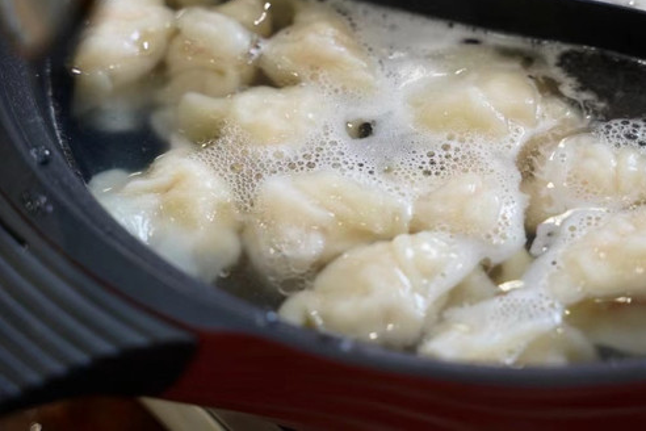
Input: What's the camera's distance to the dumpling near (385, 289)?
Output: 43.1 centimetres
